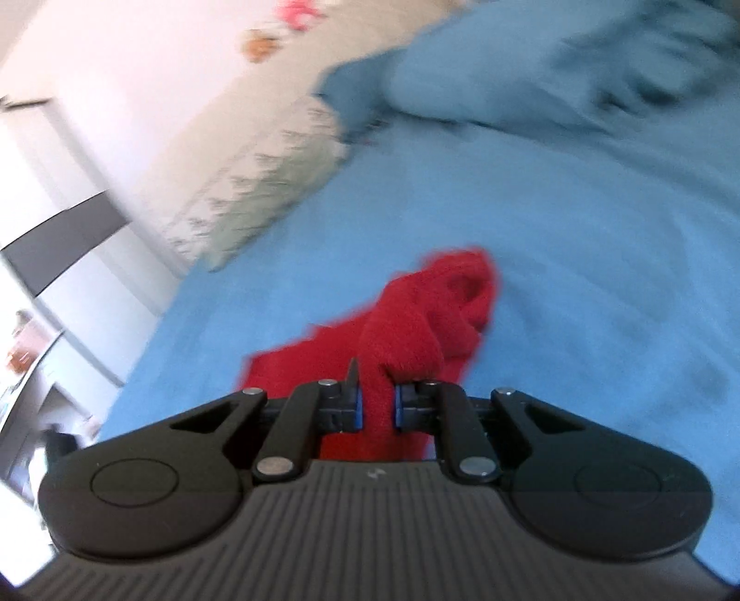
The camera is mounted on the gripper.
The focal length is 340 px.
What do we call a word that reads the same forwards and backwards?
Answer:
It is called a palindrome.
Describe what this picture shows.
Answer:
A black gripper holds a piece of red cloth over a blue-covered bed, with pillows and white furniture blurred in the background.
Tell me the distance from the viewpoint to the pale patterned pillow seen at (268, 194).
Answer:
That's 108.0 cm.
Range to the surface at (317, 55)?
Answer:
Around 120.4 cm.
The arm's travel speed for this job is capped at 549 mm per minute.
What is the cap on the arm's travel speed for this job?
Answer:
549 mm per minute
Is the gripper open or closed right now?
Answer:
The gripper is closed on something, with its fingers pinching it between them.
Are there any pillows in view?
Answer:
Yes, there are.
